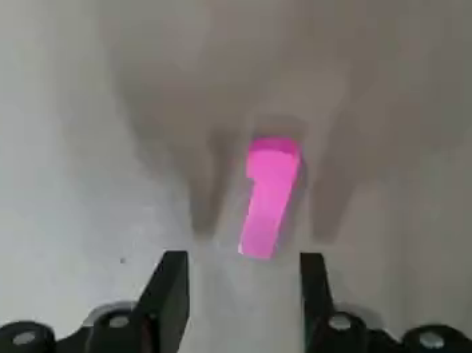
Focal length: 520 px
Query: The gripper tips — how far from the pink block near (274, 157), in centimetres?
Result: about 3.8 centimetres
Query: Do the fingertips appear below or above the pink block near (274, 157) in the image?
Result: below
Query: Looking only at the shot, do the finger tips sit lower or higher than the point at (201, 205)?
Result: lower
